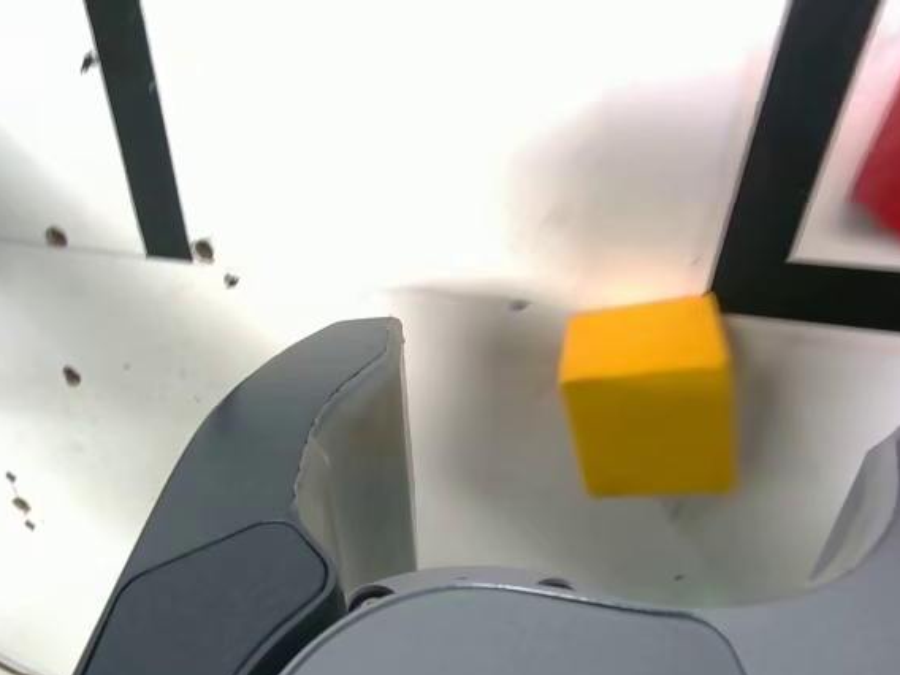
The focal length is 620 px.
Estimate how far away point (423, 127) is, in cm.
17.5
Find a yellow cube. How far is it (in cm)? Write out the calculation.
Location: (644, 373)
Opposite edges: (569, 413), (731, 390)
Size in pixels = sqrt((731 - 569)^2 + (413 - 390)^2) = 164 px
Physical size: about 3.8 cm
Distance from the camera = focal length * physical size / size in pixels = 620 * 3.8 / 164 = 14.4 cm
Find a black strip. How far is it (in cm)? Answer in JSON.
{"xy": [140, 119], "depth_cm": 19.9}
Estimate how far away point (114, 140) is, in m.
0.206
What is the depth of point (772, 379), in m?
0.184
